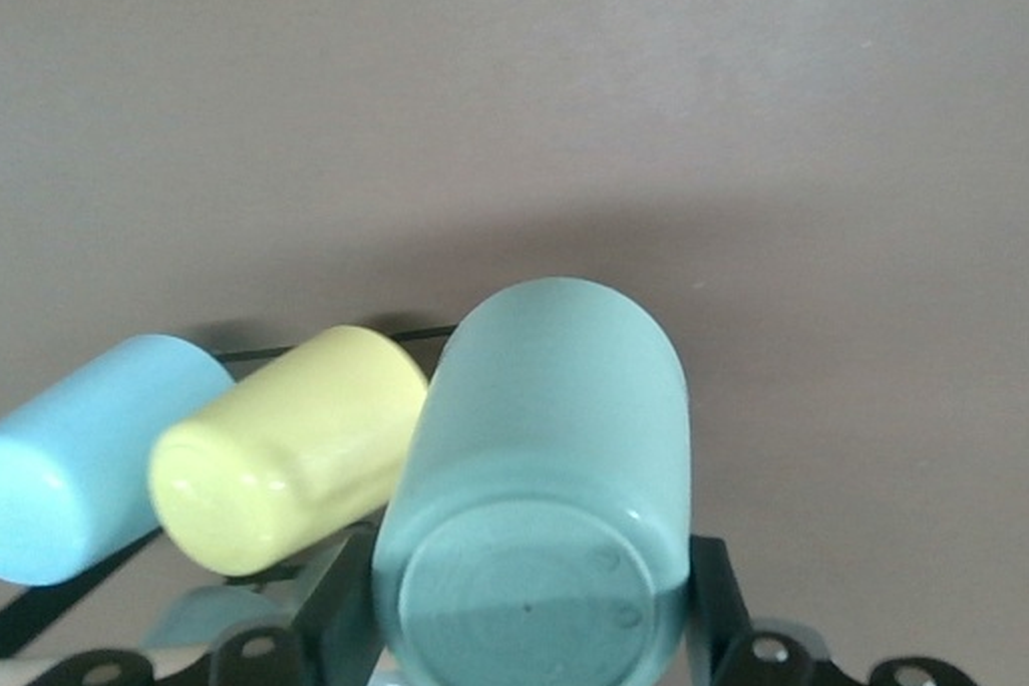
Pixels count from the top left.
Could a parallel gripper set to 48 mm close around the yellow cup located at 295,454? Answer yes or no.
No
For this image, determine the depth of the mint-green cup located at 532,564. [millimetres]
Approx. 131 mm
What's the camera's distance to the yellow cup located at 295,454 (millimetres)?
Approx. 261 mm
